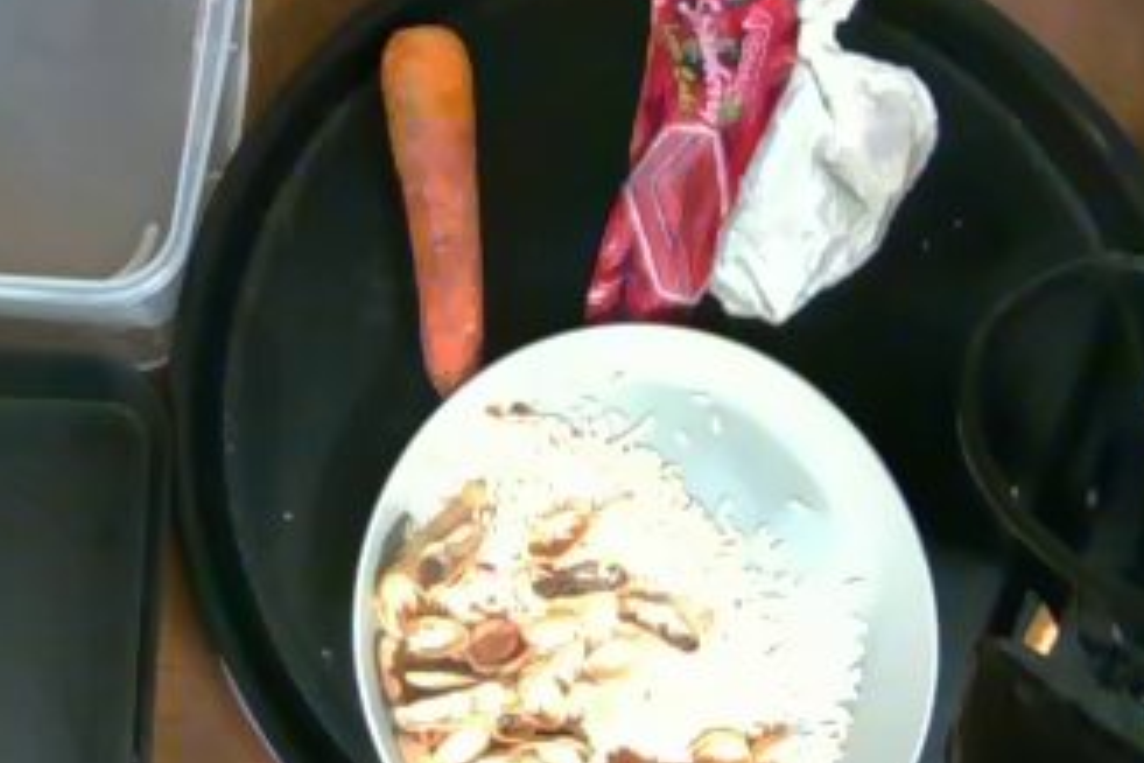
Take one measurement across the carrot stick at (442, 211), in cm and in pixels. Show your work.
Actual size ≈ 11.8 cm
Endpoints: (419, 25), (463, 379)
Apparent size = √((463 − 419)² + (379 − 25)²) = 357 px
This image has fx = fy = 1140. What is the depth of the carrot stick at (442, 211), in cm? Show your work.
Depth = focal length × actual size / apparent size = 1140 × 11.8 / 357 = 37.7 cm
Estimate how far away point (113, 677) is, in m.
0.35
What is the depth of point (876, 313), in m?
0.41
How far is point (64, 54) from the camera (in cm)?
39.5
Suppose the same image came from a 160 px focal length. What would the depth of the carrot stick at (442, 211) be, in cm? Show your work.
Depth = focal length × actual size / apparent size = 160 × 11.8 / 357 = 5.3 cm
